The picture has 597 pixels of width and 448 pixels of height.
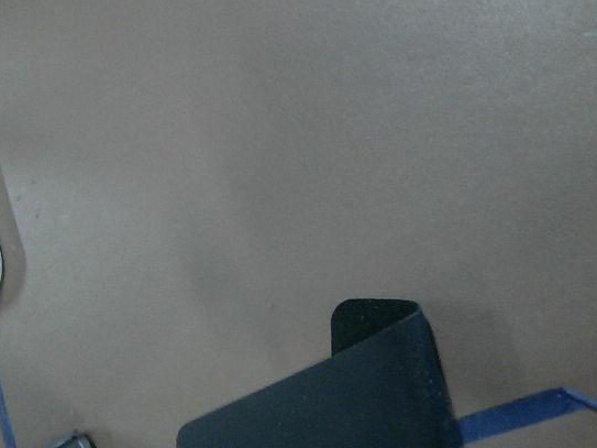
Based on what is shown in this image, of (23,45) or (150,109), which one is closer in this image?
(150,109)

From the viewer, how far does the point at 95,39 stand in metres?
0.302

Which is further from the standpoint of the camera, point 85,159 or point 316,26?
point 85,159

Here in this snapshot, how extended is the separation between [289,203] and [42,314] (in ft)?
0.580

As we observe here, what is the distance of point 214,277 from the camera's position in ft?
0.838

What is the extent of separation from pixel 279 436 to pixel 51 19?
28.0 centimetres

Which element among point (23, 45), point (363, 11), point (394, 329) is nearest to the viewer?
point (394, 329)

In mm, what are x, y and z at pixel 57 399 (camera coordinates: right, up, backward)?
(-139, -101, -301)

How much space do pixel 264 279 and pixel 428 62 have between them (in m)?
0.122

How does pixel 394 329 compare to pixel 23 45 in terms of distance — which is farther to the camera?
pixel 23 45

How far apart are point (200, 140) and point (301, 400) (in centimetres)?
13.7

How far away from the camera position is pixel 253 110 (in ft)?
0.819

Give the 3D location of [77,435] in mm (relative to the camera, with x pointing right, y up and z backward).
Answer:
(-122, -117, -287)

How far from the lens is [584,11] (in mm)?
185

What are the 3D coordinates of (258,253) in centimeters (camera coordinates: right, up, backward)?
(-1.9, -1.4, -24.4)

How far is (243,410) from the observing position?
24.1cm

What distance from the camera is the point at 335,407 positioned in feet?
0.705

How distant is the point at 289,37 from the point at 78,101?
14.2 centimetres

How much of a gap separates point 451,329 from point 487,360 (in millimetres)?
18

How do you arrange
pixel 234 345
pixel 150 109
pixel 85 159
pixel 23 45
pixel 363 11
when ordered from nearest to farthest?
pixel 363 11, pixel 234 345, pixel 150 109, pixel 85 159, pixel 23 45

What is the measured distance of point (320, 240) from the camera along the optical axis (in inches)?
9.05

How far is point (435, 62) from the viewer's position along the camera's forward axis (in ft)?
0.688

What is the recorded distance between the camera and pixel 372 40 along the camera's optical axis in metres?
0.223
